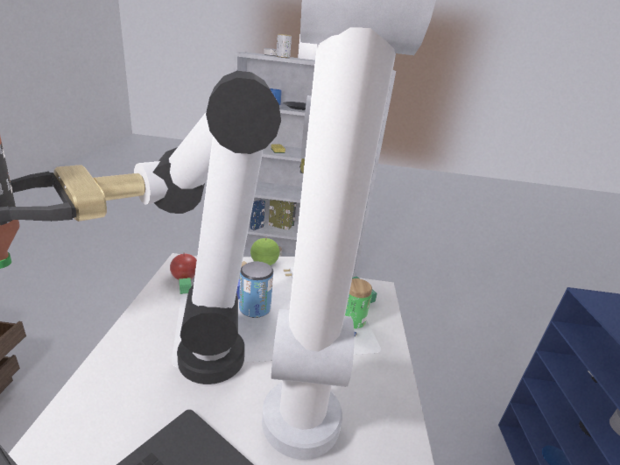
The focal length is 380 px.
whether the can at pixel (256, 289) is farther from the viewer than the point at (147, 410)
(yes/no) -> Yes.
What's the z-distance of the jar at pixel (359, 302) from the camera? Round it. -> 0.82 metres.
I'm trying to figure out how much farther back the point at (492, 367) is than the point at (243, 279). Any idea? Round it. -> 1.15 metres.
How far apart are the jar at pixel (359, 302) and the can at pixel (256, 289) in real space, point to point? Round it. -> 0.23 metres.
